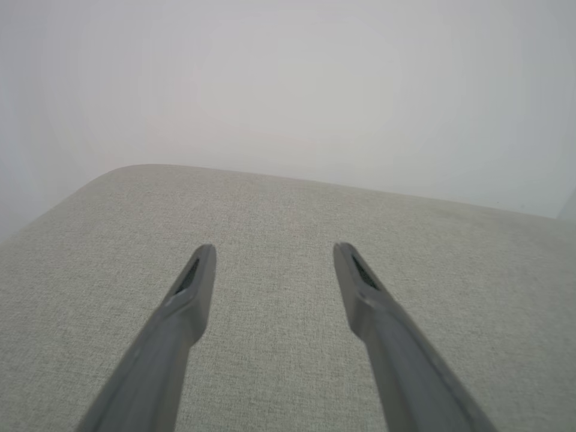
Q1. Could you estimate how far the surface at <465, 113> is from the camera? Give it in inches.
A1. approximately 25.1 inches

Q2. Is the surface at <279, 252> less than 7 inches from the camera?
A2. no

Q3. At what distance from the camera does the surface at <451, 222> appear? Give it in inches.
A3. approximately 17.0 inches

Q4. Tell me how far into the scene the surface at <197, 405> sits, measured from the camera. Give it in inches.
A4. approximately 7.7 inches

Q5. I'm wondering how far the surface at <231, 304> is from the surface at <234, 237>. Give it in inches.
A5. approximately 3.8 inches

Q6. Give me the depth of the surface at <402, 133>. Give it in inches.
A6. approximately 25.9 inches

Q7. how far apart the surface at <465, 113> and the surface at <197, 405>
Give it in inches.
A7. approximately 28.2 inches

